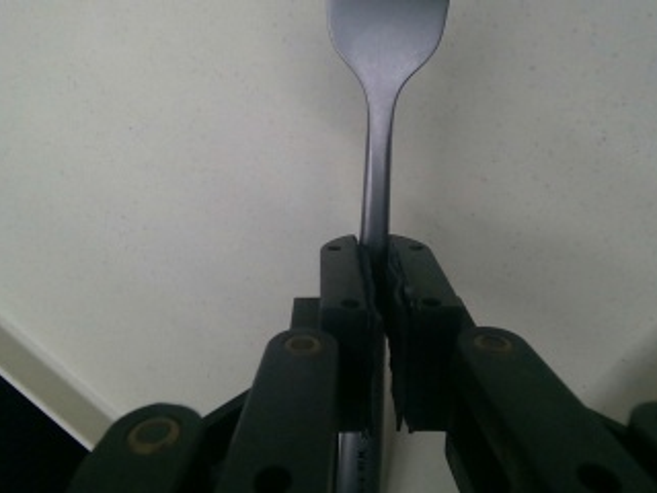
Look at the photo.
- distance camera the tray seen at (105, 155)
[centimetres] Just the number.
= 15.2
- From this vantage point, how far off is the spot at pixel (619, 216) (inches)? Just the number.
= 4.4
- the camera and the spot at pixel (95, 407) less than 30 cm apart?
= yes
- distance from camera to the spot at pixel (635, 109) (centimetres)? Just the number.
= 10.7
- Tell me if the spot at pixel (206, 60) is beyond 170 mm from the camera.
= no
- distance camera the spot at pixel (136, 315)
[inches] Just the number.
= 6.4
